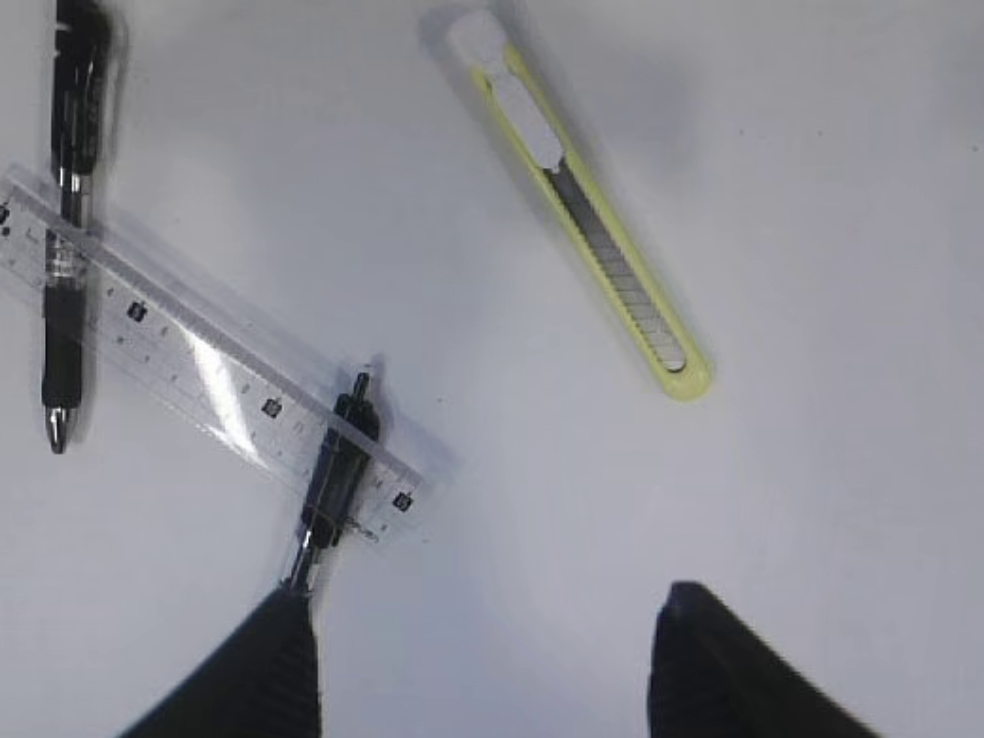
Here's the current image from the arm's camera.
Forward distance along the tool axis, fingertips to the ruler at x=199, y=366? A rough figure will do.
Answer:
17 centimetres.
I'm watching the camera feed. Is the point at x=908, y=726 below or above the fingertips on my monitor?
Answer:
Below.
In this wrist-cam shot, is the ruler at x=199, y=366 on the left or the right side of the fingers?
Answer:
Left.
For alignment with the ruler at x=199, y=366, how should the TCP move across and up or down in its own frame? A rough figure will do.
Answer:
Left 8 centimetres; down 3 centimetres.
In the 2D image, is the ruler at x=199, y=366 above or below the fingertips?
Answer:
Above.
